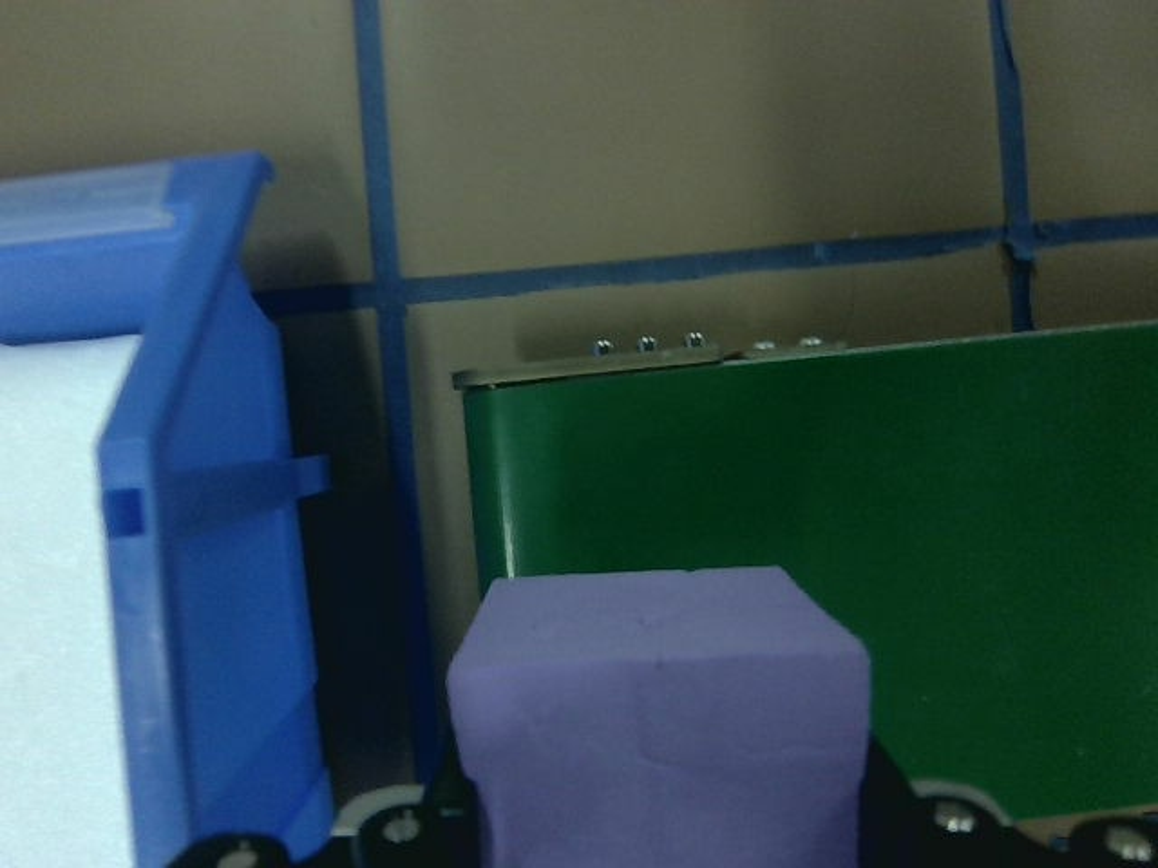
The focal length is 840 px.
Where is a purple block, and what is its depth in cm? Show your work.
Location: (655, 715)
Opposite edges: (451, 717), (869, 717)
Span in the image = 869 - 451 = 418 px
Physical span ≈ 6.4 cm
Distance from the camera = focal length × physical span / span in the image = 840 × 6.4 / 418 = 12.9 cm
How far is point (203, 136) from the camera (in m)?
0.314
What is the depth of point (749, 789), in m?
0.131
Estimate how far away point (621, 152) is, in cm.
31.6
